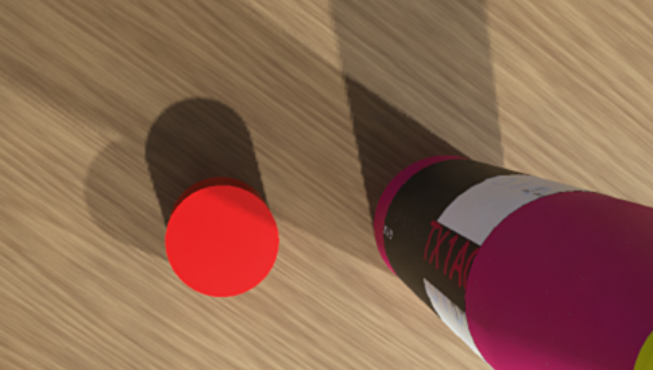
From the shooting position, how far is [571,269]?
6.16 inches

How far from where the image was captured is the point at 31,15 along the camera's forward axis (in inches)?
9.90

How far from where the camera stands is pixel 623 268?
0.494 feet

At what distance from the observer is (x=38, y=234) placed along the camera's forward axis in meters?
0.261

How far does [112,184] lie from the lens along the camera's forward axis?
0.263m

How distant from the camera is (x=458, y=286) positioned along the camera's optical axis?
190 millimetres

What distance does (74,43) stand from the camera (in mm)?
255

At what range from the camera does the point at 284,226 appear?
275mm

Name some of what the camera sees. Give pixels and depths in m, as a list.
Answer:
- cylinder (221, 238): 0.247 m
- bottle (602, 315): 0.146 m

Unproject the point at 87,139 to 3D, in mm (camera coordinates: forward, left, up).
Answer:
(260, 85, 16)

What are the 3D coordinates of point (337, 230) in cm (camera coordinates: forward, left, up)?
(27.9, -0.4, -1.7)
